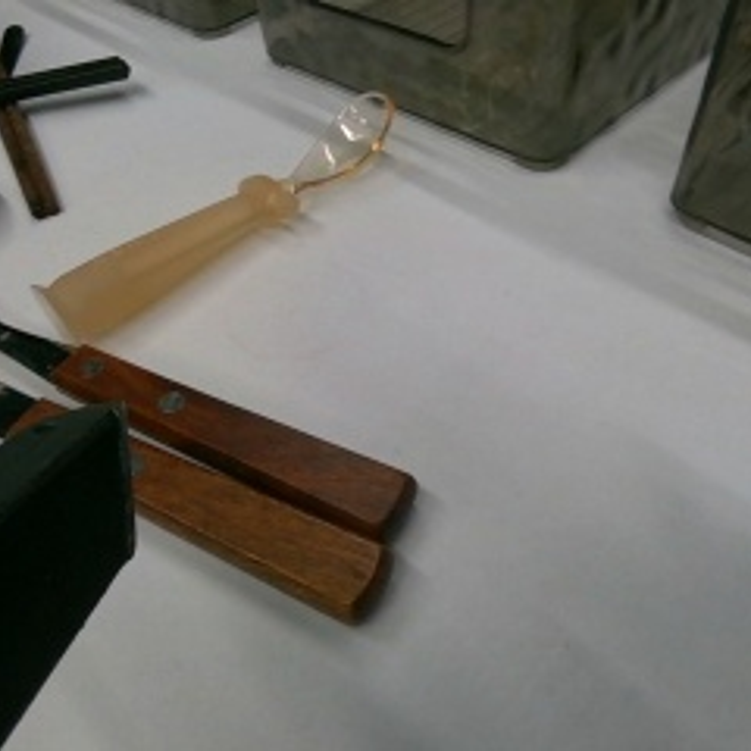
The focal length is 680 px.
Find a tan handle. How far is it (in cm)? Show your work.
Position in the image: (330, 567)
Opposite edges: (235, 564), (265, 495)
Span in pixels = √((265 − 235)² + (564 − 495)²) = 75 px
Real span ≈ 1.5 cm
Depth = focal length × real span ÷ span in pixels = 680 × 1.5 ÷ 75 = 13.6 cm
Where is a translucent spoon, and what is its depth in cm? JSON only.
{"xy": [111, 289], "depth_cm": 18.7}
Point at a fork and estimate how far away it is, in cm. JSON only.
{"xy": [339, 483], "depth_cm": 14.2}
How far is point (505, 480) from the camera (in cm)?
14.9
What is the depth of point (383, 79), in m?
0.248
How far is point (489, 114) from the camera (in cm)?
22.3
